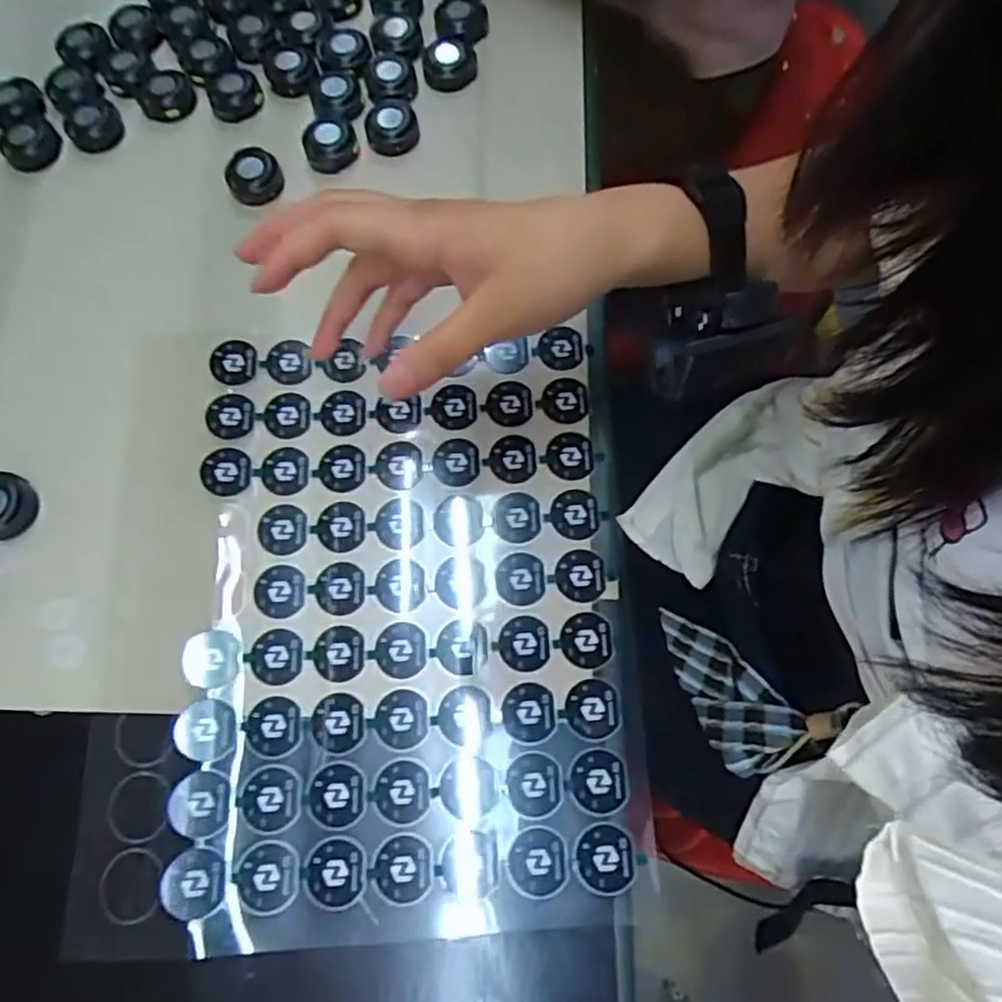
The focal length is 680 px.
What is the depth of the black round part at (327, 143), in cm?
37.4
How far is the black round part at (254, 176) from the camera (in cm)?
37.1
